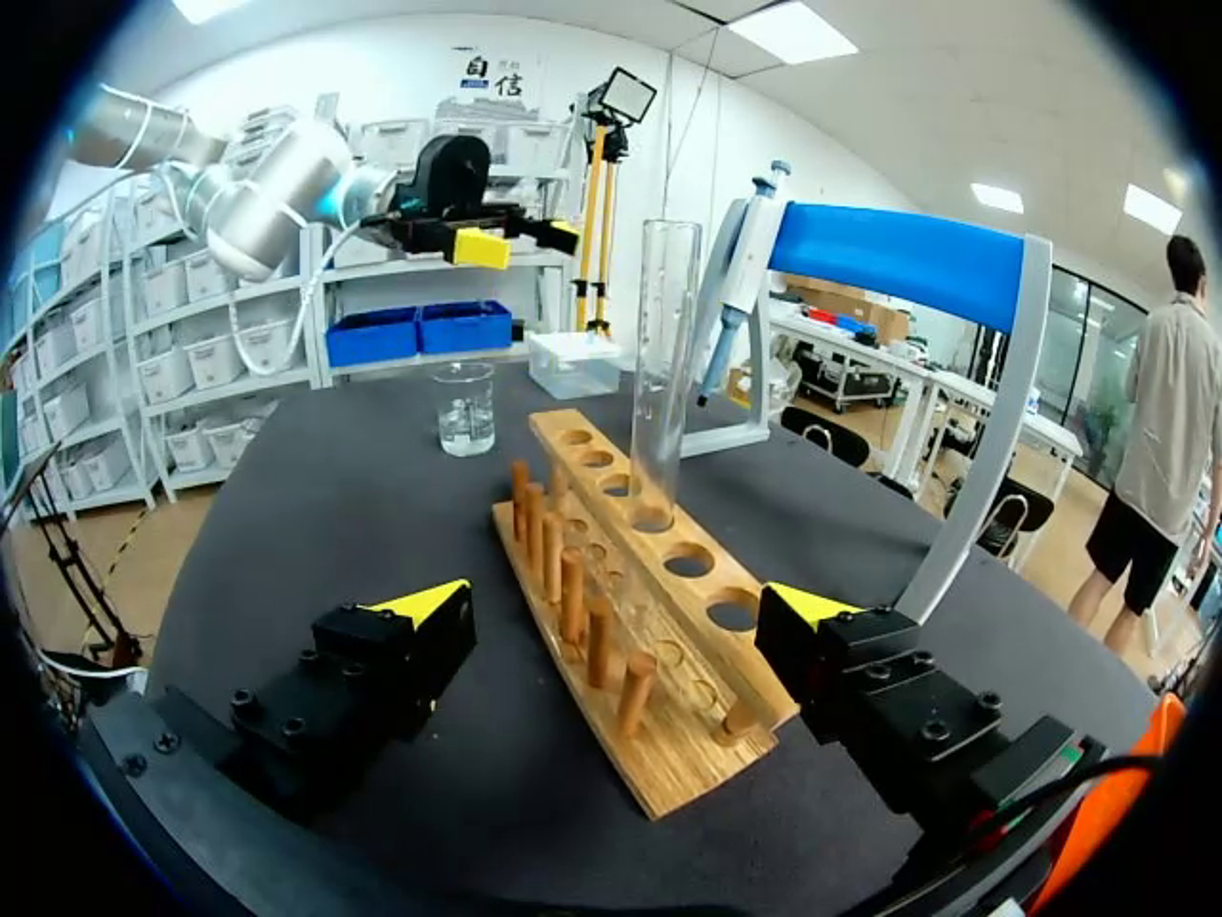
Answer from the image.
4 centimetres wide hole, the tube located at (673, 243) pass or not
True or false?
true

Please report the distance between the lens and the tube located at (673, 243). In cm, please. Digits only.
11.8

